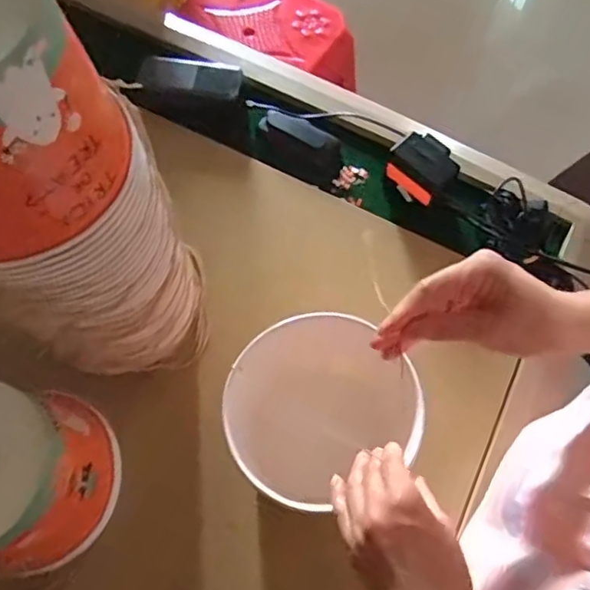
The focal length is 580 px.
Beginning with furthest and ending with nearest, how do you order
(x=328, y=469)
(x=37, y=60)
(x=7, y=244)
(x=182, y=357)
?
(x=182, y=357) > (x=328, y=469) > (x=7, y=244) > (x=37, y=60)

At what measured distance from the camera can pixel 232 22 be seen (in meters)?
1.057

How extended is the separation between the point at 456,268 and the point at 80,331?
30.7 centimetres

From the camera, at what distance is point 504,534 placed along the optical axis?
17.22 inches

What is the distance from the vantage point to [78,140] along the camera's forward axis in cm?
34.5

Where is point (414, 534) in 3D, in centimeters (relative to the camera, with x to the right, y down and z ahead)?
(7.7, 15.2, 37.6)

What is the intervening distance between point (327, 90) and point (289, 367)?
0.429 metres

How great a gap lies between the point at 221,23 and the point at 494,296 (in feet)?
2.948

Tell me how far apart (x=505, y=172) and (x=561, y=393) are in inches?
11.84

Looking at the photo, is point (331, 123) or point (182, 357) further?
point (331, 123)

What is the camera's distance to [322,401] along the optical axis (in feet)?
1.672

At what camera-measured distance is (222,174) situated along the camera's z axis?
2.341 feet

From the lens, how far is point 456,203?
0.667 metres

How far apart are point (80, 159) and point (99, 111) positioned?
0.037m

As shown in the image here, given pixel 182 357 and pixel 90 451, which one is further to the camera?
pixel 182 357

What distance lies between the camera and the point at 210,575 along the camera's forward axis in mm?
569

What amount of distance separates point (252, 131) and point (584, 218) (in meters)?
0.434

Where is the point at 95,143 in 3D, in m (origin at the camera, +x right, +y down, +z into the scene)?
(-0.122, -0.093, 0.361)

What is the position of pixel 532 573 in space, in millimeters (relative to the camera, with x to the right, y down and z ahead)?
(147, 171, 362)

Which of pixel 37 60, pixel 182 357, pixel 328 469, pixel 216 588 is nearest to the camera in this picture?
pixel 37 60

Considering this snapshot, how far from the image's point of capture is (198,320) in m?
0.648

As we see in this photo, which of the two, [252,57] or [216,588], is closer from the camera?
[216,588]

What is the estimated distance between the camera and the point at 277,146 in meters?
0.748
